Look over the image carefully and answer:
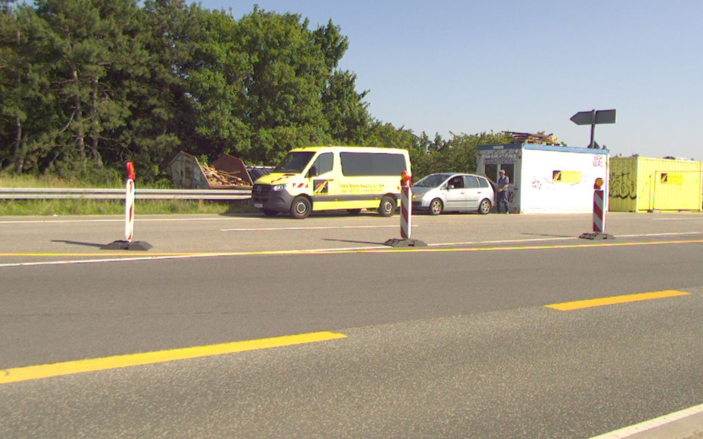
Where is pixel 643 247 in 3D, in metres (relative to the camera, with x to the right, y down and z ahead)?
(6.21, 0.56, 13.69)

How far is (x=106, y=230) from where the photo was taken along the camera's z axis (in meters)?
12.3

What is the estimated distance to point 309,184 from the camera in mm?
19093

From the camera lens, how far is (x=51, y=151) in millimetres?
30106

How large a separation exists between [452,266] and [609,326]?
11.5 feet

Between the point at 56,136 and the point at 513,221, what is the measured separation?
2359 centimetres

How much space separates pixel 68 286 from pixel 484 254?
7.22 m

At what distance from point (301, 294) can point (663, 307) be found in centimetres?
449

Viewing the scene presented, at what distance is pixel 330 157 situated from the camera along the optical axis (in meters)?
19.6

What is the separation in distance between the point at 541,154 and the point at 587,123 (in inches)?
464

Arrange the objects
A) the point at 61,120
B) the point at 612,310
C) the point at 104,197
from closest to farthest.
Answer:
the point at 612,310, the point at 104,197, the point at 61,120

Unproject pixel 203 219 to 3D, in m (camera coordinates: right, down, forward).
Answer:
(-3.87, 0.00, 15.64)

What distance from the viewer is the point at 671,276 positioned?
34.4 feet

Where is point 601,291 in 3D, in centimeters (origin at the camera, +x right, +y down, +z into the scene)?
(344, 96, 886)

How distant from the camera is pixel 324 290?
7.75 m

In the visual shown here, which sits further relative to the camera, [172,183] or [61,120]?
[61,120]

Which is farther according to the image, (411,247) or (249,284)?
(411,247)

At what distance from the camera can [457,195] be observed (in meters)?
23.7

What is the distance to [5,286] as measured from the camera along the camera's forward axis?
22.5ft

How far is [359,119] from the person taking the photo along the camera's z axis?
106 ft

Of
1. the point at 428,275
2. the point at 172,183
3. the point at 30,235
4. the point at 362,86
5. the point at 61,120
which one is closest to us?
the point at 428,275

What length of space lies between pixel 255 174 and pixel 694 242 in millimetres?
12036

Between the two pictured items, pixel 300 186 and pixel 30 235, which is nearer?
pixel 30 235
